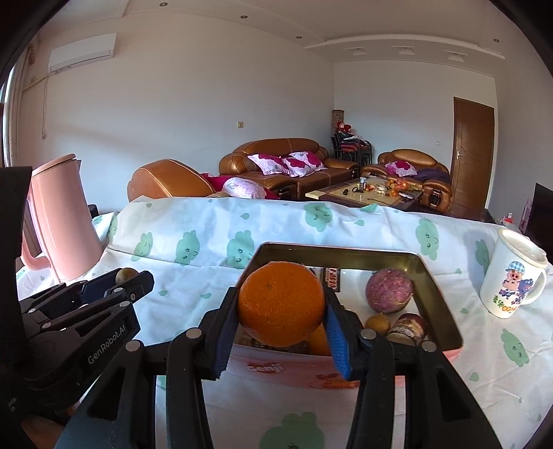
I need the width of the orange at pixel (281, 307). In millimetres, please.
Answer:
42 mm
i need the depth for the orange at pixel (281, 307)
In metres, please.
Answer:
0.093 m
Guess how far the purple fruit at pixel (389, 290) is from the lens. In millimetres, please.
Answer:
178 mm
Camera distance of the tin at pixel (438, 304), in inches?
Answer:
6.1 in
